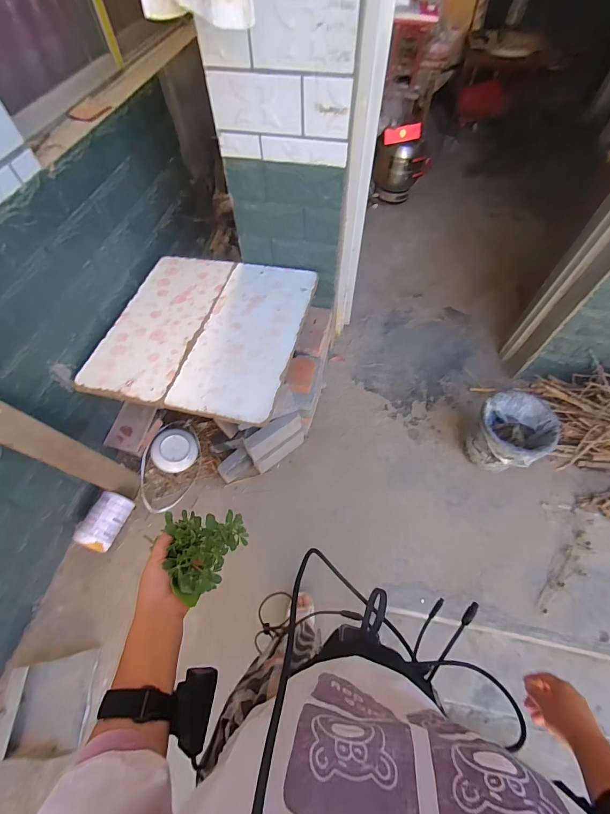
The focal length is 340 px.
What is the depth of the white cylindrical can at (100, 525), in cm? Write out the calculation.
Edge pixels: (120, 494), (86, 548)
Physical size ~ 23.3 cm
Size in the image = sqrt((120 - 86)**2 + (548 - 494)**2) = 64 px
Depth = focal length * physical size / size in the image = 340 * 23.3 / 64 = 123.8 cm
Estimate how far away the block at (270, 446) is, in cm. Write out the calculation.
Edge pixels: (247, 454), (301, 418)
Physical size ~ 26.4 cm
Size in the image = sqrt((301 - 247)**2 + (454 - 418)**2) = 65 px
Depth = focal length * physical size / size in the image = 340 * 26.4 / 65 = 138.1 cm
